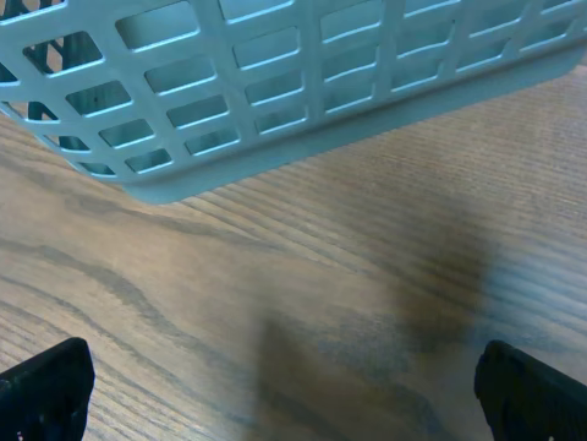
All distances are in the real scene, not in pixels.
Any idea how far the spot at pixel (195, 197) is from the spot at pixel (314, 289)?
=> around 9.6 cm
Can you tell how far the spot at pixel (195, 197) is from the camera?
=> around 24.5 cm
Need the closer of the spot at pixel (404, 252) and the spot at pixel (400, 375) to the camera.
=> the spot at pixel (400, 375)
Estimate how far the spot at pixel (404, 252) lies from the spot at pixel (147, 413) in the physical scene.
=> around 14.9 cm
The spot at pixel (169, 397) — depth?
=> around 18.8 cm
